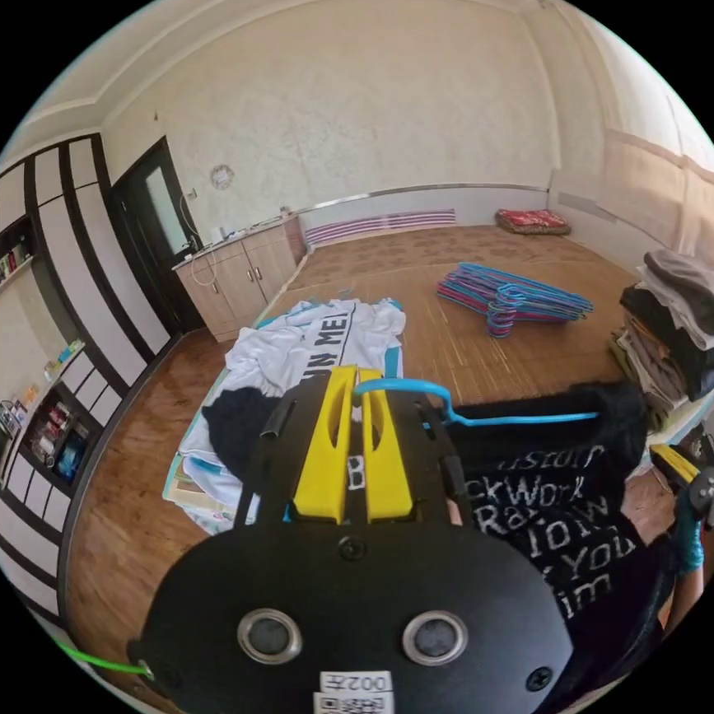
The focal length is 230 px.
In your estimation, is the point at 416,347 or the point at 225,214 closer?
the point at 416,347

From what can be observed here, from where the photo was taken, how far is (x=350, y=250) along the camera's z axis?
154.6cm

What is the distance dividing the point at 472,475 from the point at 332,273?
118.9 centimetres

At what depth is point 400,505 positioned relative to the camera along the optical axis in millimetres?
59

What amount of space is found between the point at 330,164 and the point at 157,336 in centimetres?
263.8

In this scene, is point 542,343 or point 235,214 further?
point 235,214

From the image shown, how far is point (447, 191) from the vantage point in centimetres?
153.4

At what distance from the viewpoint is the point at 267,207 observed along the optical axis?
1696 millimetres

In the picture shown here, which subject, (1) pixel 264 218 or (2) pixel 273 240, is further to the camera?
(1) pixel 264 218

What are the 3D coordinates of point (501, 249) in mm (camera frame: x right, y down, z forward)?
(849, -639, 1131)

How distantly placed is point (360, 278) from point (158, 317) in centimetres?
268.4

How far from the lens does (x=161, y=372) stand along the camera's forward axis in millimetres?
2113

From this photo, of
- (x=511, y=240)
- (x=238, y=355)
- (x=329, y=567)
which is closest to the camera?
(x=329, y=567)

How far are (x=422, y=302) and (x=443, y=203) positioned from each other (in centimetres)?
143.8

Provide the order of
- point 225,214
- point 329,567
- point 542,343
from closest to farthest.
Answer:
point 329,567 → point 542,343 → point 225,214

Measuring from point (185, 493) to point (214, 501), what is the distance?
0.344ft

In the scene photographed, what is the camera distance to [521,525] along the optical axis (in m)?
0.21

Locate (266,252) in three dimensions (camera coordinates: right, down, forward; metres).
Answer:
(-0.674, -0.779, 1.563)

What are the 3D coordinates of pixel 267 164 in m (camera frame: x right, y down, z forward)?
(-0.745, -1.588, 1.450)

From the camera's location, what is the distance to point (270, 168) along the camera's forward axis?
4.842 ft

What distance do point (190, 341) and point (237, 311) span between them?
1.17 meters

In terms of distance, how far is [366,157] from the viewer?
1428mm

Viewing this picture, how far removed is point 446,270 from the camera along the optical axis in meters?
0.97
